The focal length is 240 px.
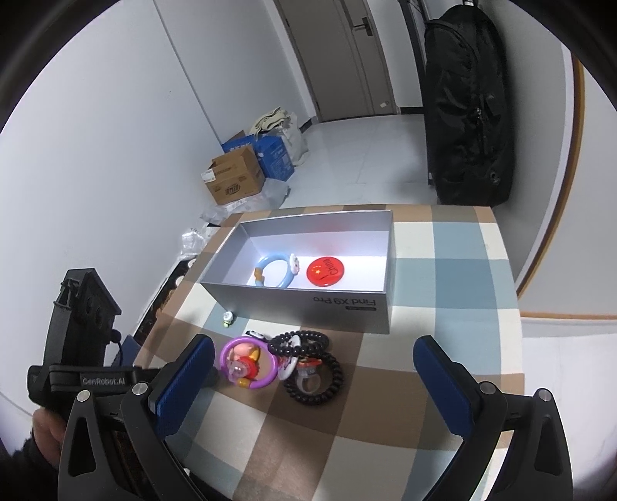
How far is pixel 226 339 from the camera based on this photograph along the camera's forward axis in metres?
0.244

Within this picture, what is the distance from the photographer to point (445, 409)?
6.6cm

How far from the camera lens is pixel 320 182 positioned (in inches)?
50.76

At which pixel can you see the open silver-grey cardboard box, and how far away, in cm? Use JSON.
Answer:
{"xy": [309, 303], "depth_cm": 18.8}

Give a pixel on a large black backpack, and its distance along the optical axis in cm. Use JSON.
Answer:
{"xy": [467, 104], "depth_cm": 25.5}

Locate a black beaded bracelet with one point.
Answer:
[318,380]

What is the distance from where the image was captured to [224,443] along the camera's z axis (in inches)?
6.36

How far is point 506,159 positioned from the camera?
0.944 ft

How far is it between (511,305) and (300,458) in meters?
0.230

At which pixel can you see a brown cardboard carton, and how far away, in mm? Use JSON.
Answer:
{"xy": [233, 179], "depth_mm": 1073}

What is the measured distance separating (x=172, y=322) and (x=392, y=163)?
1.340 meters

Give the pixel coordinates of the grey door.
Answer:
[343, 58]

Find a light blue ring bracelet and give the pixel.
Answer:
(276,272)

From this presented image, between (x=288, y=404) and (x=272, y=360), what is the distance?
0.144ft

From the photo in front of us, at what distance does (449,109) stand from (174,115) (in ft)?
4.010

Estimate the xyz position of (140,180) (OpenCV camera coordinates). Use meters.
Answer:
(-0.785, -0.393, 0.802)

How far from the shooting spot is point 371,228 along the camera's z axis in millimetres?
234

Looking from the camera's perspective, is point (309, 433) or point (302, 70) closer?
point (309, 433)

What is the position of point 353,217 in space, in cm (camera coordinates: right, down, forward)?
(3.8, -5.0, 23.0)

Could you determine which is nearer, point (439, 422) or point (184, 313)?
point (439, 422)

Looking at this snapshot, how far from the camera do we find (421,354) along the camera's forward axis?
0.307 ft

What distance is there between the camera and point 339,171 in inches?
51.89

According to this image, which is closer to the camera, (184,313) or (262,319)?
(262,319)
